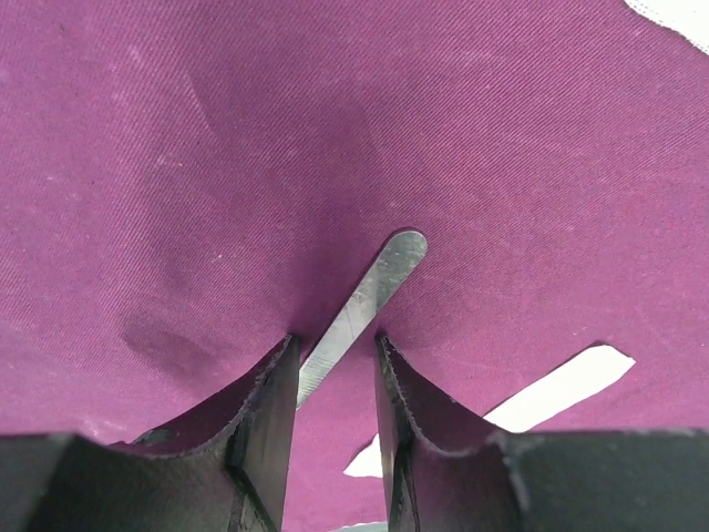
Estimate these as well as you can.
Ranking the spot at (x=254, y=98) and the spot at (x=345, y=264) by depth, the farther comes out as the spot at (x=345, y=264).
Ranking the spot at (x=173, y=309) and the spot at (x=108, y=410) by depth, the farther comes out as the spot at (x=108, y=410).
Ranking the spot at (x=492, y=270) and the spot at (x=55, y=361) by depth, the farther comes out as the spot at (x=55, y=361).
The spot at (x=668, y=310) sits 0.13 m from the camera.
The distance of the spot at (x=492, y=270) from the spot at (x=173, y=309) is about 0.10 m.
